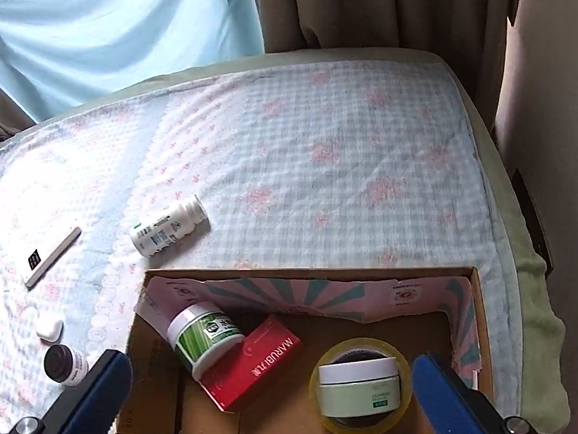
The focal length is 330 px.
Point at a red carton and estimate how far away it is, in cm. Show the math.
Pixel: (255, 364)
Edge pixels: (236, 347), (263, 378)
Apparent size = √((263 − 236)² + (378 − 347)²) = 41 px
Physical size ≈ 4.0 cm
Distance from the camera = focal length × physical size / apparent size = 330 × 4.0 / 41 = 32.2 cm
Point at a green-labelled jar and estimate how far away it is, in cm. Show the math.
Pixel: (203, 331)
Edge pixels: (178, 356), (224, 314)
Apparent size = √((224 − 178)² + (356 − 314)²) = 62 px
Physical size ≈ 6.3 cm
Distance from the camera = focal length × physical size / apparent size = 330 × 6.3 / 62 = 33.5 cm
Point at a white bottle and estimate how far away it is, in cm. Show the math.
Pixel: (170, 225)
Edge pixels: (160, 212), (177, 242)
Apparent size = √((177 − 160)² + (242 − 212)²) = 34 px
Physical size ≈ 4.7 cm
Distance from the camera = focal length × physical size / apparent size = 330 × 4.7 / 34 = 45.6 cm
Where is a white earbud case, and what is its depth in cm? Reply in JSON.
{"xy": [49, 328], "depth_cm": 42.9}
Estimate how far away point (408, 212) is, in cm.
39.3
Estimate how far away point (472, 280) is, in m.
0.242
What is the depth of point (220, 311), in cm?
34.2
